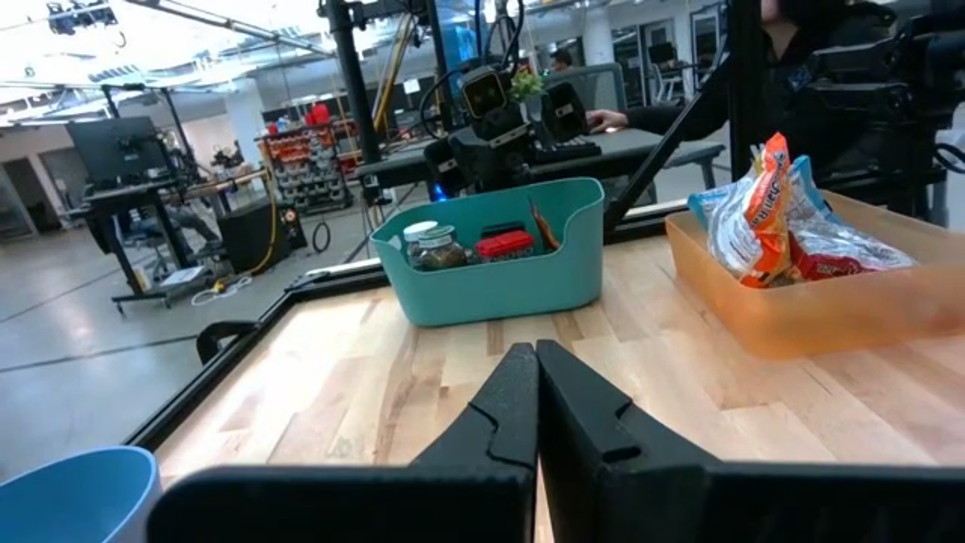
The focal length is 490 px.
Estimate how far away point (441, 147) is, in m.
0.57
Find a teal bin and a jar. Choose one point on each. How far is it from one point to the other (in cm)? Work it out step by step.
Teal bin: pixel (545, 284), depth: about 53.6 cm
Jar: pixel (441, 251), depth: about 56.7 cm
Offset across the image: about 12.3 cm
Depth offset = 56.7 - 53.6 = 3.1 cm
Distance = sqrt(offset across the image^2 + depth offset^2) = sqrt(12.3^2 + 3.1^2) = 12.7 cm
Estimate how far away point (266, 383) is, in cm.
53.7
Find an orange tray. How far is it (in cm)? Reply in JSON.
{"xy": [879, 308], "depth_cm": 36.7}
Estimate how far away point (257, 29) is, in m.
4.80
